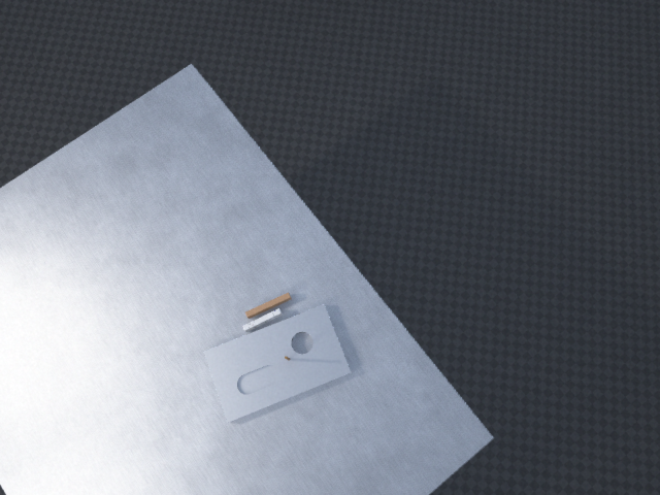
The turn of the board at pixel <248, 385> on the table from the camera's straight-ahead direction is 68 deg.
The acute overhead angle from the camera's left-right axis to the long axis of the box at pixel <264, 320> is 26 deg.
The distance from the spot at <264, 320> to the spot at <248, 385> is 10.5 cm.
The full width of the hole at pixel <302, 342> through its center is 3.5 cm.
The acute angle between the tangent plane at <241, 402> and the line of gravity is 90 deg.
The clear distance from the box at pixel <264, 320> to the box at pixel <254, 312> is 0.9 cm.
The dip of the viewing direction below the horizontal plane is 76 deg.
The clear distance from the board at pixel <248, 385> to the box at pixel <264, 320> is 0.6 cm.
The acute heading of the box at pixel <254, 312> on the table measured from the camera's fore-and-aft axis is 65 deg.
